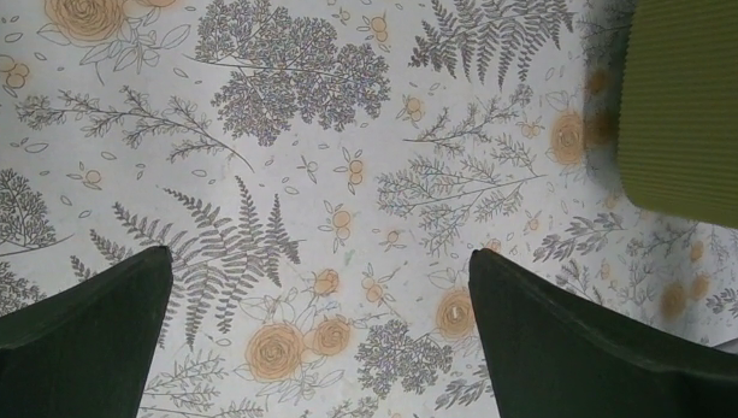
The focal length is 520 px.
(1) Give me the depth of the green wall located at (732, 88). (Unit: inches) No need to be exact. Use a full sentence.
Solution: The green wall located at (732, 88) has a depth from the camera of 14 in.
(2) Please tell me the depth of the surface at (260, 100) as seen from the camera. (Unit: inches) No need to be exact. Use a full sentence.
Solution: Looking through the camera, the surface at (260, 100) is about 12 in away.
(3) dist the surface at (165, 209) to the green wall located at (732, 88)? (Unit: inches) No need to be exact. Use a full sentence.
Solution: The Euclidean distance from the surface at (165, 209) to the green wall located at (732, 88) measures 15 in.
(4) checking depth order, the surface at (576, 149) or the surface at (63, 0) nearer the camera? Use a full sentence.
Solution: Comparing how far the surface at (576, 149) and the surface at (63, 0) are from the camera, the nearer is the surface at (63, 0).
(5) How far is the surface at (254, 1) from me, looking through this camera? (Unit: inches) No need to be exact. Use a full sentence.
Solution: Looking through the camera, the surface at (254, 1) is about 12 in away.
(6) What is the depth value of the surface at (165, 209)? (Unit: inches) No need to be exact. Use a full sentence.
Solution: The camera is separated from the surface at (165, 209) by 12 in.
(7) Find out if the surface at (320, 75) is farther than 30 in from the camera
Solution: Nope.
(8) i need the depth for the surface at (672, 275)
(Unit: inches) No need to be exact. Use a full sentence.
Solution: The distance between the lens and the surface at (672, 275) is 21 in.
